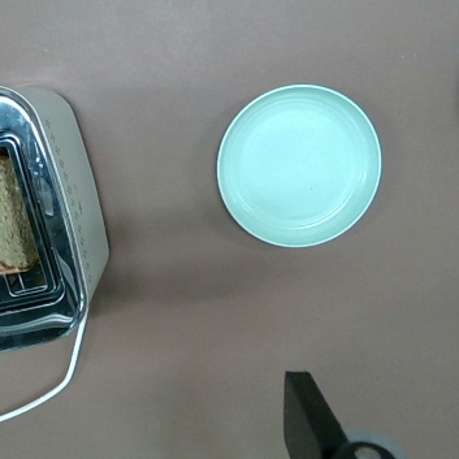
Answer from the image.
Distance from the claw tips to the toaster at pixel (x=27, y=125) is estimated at 33 centimetres.
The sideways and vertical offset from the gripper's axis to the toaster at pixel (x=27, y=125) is 12 centimetres left and 9 centimetres up.
